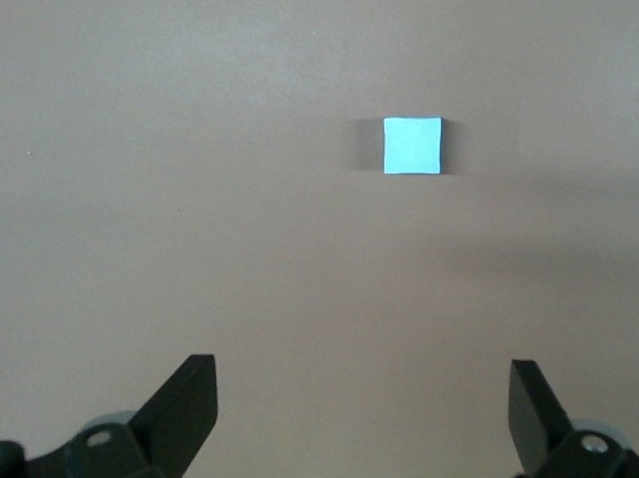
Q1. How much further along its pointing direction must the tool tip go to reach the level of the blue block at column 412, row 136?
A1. ~37.7 centimeters

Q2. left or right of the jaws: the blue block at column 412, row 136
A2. right

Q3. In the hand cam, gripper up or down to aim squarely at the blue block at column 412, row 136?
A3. up

